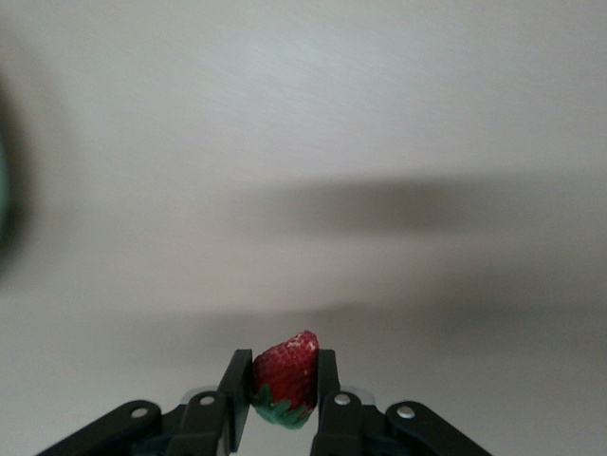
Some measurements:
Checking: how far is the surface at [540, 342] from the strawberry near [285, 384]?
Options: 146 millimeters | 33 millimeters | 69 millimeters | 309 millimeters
146 millimeters
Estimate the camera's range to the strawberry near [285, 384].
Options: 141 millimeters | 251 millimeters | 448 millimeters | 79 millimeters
141 millimeters
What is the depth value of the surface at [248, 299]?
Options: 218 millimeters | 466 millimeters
218 millimeters
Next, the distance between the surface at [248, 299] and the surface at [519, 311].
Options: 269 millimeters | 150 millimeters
150 millimeters
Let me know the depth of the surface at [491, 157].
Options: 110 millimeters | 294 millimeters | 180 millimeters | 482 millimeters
180 millimeters
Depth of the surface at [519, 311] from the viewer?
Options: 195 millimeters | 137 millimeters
195 millimeters
